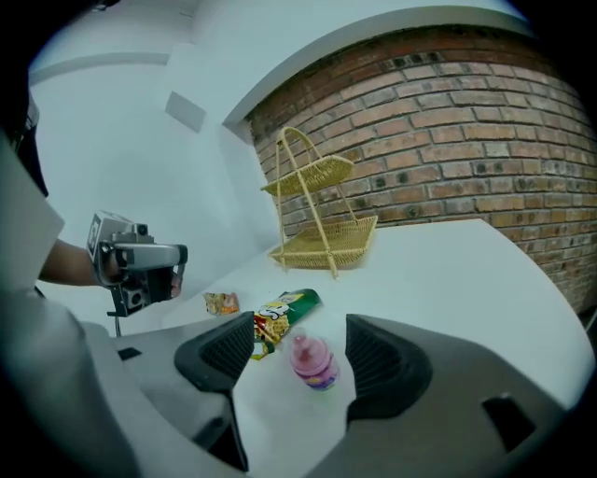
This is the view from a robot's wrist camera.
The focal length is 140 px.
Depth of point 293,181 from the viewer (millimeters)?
Roughly 281 mm.

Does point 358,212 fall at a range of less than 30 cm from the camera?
no

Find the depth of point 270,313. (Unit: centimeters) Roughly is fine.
I'd say 17 cm.

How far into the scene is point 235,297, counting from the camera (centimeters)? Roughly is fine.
That's 29 cm.

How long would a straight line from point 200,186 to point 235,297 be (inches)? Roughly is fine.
About 20 in.

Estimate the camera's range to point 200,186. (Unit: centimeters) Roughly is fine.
That's 50 cm.

